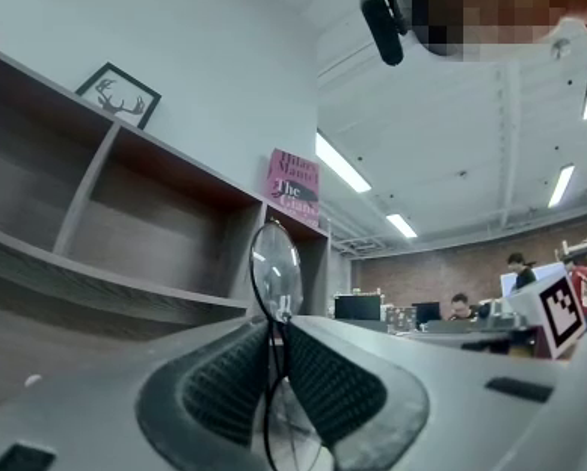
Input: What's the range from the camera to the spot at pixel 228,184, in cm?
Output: Approximately 41.3 cm.
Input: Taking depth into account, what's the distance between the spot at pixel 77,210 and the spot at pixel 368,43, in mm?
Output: Approximately 2074 mm.
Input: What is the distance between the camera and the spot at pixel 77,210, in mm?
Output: Its depth is about 215 mm.
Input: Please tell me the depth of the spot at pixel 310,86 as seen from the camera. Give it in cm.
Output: The camera is 104.7 cm from the spot at pixel 310,86.
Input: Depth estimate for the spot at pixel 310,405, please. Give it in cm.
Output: The spot at pixel 310,405 sits about 9.2 cm away.
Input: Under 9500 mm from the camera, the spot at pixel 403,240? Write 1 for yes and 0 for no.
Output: 1
